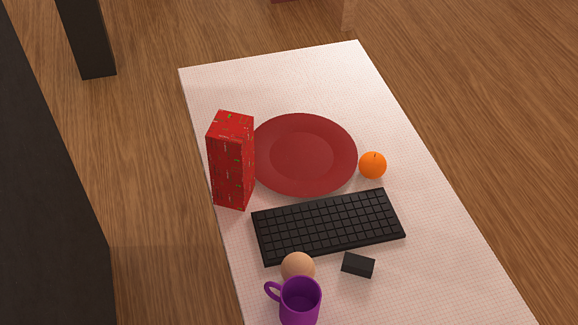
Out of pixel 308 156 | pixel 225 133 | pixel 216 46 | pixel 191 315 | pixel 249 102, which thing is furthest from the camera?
pixel 216 46

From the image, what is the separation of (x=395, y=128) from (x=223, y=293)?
3.006ft

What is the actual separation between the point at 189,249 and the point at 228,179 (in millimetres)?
982

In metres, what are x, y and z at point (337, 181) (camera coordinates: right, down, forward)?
(0.107, 0.043, 1.156)

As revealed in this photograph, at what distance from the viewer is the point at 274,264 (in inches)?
40.16

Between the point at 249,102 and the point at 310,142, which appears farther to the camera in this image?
the point at 249,102

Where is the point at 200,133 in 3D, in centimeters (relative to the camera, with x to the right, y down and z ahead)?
(-21.5, -7.1, 125.4)

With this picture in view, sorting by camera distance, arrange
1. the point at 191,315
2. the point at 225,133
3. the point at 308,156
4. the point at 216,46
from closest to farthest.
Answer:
1. the point at 225,133
2. the point at 308,156
3. the point at 191,315
4. the point at 216,46

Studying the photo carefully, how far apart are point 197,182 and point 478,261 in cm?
134.2

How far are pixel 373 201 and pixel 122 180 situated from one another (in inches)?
52.78

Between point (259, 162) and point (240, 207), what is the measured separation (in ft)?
0.436

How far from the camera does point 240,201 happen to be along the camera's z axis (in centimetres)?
108.3

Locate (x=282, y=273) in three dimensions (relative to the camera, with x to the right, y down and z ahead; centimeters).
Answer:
(-1.2, 20.8, 97.1)

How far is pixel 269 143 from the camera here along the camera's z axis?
123.2cm

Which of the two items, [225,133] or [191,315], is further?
[191,315]

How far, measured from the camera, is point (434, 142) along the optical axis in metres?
2.342

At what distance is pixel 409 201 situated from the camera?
45.03 inches

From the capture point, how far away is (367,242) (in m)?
1.055

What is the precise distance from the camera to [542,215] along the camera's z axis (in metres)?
2.103

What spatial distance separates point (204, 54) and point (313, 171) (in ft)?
5.548

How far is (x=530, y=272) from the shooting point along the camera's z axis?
75.98 inches

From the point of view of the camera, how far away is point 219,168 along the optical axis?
101.7 cm

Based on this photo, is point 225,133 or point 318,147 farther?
point 318,147
